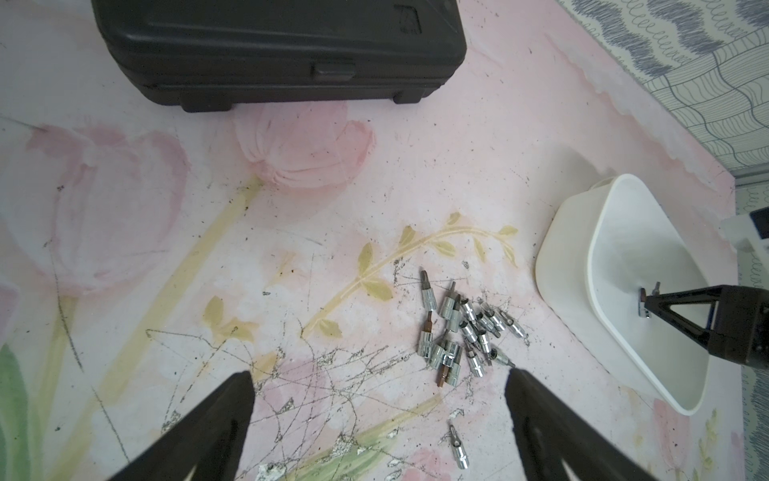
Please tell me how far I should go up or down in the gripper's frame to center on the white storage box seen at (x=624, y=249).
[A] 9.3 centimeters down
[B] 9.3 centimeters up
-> A
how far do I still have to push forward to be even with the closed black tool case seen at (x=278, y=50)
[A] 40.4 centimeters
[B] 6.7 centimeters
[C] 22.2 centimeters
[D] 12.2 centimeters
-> D
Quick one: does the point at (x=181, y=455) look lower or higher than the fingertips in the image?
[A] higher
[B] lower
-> B
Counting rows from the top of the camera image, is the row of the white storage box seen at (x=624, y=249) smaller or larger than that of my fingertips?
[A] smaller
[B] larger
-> A
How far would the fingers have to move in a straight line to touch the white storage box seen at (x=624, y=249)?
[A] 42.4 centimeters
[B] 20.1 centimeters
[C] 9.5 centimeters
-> A
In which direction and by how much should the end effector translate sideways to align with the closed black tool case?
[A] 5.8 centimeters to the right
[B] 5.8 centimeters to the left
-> B
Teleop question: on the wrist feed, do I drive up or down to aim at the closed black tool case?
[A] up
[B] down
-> A
